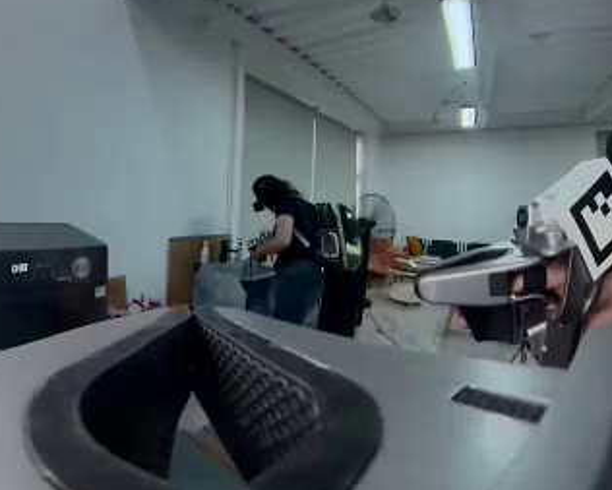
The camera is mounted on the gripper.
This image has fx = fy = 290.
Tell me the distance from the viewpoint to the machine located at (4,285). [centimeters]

54.0

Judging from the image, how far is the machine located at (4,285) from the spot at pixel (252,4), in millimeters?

2624

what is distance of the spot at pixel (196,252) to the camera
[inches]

83.4

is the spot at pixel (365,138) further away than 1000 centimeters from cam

No.

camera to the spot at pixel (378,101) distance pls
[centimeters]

471.9

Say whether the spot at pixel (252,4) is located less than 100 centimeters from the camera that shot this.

No.

